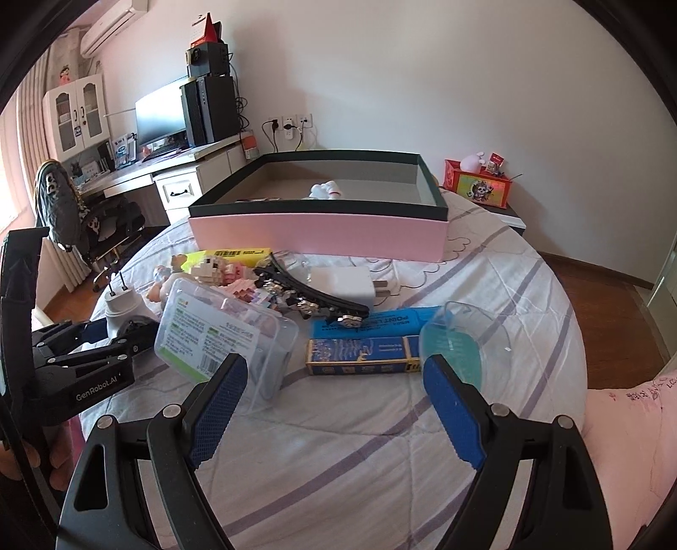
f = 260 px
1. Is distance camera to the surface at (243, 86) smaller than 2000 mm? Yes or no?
yes
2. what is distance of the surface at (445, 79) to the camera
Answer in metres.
around 0.889 m
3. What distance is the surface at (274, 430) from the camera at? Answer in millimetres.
around 131 mm
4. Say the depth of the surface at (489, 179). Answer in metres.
around 1.006 m
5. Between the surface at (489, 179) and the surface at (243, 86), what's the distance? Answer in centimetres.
around 139.4 cm
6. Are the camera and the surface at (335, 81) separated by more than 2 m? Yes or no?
no
